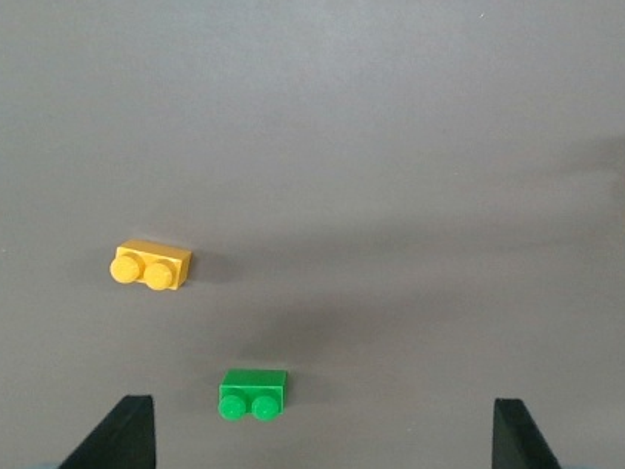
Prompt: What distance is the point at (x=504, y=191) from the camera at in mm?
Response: 575

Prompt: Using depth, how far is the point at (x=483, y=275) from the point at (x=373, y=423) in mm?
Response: 200

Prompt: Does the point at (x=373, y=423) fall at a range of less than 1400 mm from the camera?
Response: yes

